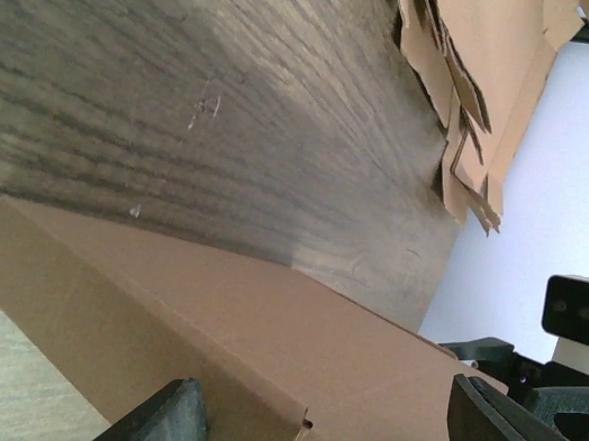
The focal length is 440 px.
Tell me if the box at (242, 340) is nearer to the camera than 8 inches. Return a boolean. True
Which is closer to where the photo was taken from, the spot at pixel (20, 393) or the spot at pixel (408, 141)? The spot at pixel (20, 393)
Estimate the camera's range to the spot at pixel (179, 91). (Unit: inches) 7.9 inches
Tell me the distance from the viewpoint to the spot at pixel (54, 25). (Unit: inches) 6.0 inches
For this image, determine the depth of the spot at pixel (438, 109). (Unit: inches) 16.6 inches
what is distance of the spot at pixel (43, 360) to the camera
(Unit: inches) 7.4 inches
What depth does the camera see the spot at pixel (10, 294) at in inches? 5.5 inches
